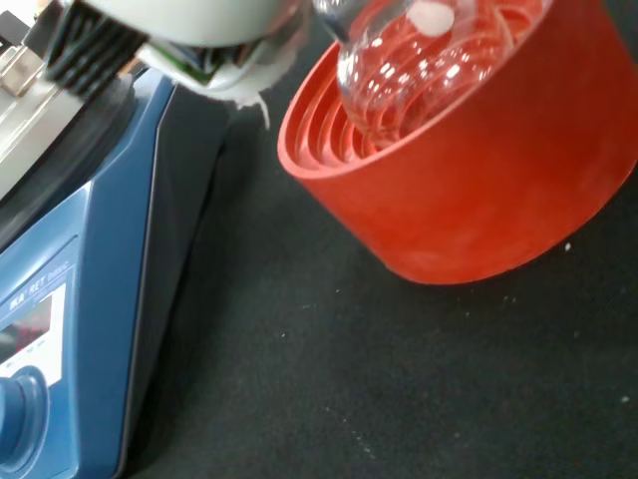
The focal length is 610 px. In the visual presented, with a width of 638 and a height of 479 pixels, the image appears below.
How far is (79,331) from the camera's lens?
22.0 cm

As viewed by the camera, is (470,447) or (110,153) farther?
(110,153)

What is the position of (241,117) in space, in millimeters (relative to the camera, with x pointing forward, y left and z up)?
(395, 52, 80)

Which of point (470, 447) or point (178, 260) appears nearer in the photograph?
point (470, 447)

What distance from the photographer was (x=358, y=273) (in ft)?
0.672

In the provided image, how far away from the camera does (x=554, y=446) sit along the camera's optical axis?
12.5 cm

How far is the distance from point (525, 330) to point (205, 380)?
0.125 m

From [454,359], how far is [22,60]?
0.831ft

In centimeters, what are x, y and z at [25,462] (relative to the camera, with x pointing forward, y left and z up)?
(21.1, 10.2, -7.6)

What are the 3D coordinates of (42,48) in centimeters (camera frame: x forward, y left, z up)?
(28.1, 12.8, 8.8)

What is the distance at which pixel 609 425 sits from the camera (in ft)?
0.395

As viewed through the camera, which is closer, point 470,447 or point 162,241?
point 470,447

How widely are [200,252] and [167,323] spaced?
1.67 inches

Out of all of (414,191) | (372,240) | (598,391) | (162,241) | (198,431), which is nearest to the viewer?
(598,391)

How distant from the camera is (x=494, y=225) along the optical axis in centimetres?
15.2

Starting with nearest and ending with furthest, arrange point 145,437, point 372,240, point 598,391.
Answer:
1. point 598,391
2. point 372,240
3. point 145,437

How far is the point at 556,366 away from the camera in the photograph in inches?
5.34

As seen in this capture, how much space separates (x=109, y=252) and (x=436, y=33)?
0.514ft

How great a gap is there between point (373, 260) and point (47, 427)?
12.6 cm

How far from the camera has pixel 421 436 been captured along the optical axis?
14.8 cm

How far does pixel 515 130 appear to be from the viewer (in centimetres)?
13.8

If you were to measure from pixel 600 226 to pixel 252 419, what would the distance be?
0.117 metres

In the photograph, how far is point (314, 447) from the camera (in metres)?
0.169
